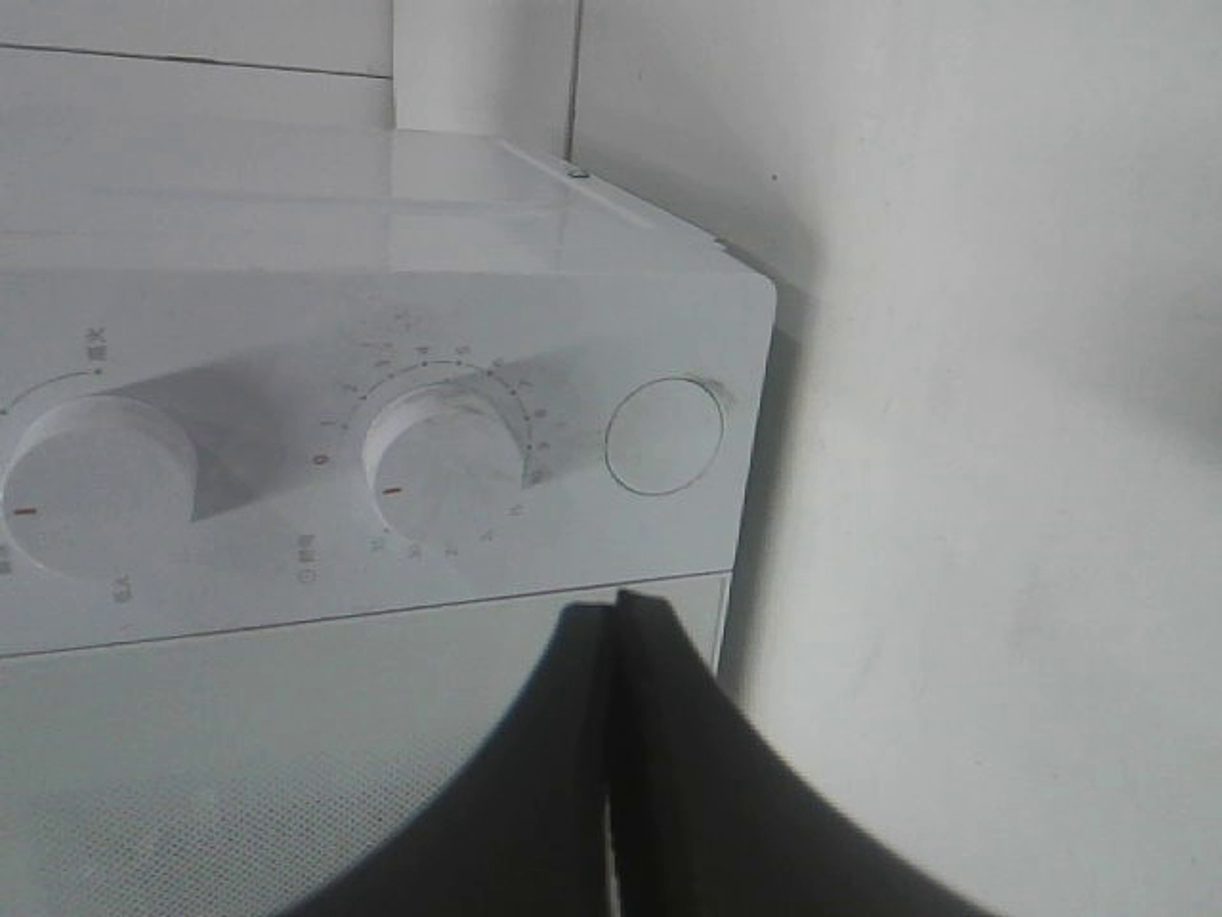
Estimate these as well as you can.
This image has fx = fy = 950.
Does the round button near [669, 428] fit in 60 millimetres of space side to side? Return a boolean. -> true
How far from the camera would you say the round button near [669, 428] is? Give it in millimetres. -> 266 millimetres, roughly.
